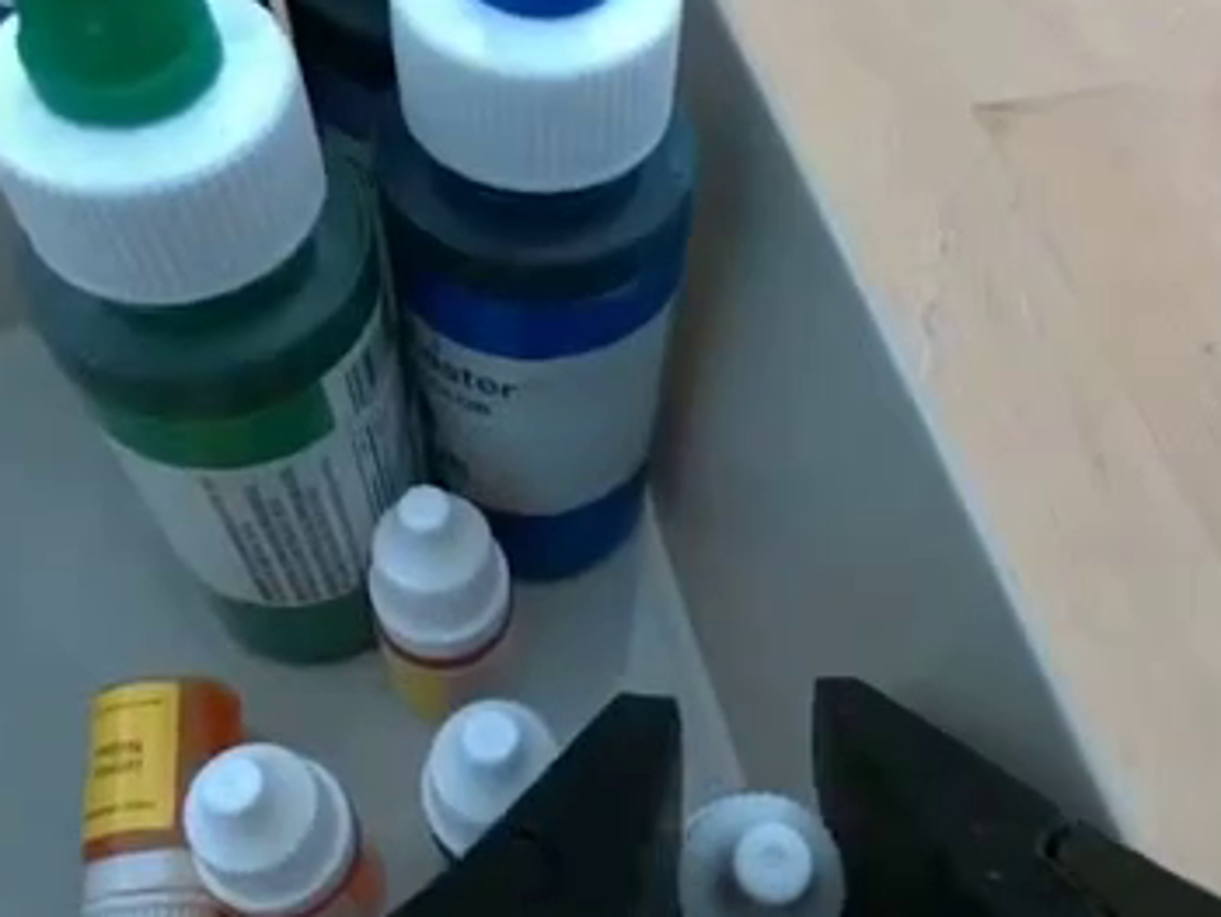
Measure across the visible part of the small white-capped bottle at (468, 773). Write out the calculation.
Physical size ≈ 1.7 cm
Edge pixels: (427, 817), (528, 711)
Apparent size = √((528 - 427)² + (817 - 711)²) = 146 px
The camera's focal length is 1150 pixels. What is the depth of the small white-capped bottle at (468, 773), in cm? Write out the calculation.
Depth = focal length · physical size / apparent size = 1150 · 1.7 / 146 = 13.4 cm
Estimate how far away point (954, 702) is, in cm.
10.7
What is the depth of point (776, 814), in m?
0.097
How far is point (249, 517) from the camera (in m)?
0.133
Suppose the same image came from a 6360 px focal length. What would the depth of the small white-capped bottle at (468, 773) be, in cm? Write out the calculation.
Depth = focal length · physical size / apparent size = 6360 · 1.7 / 146 = 74.1 cm
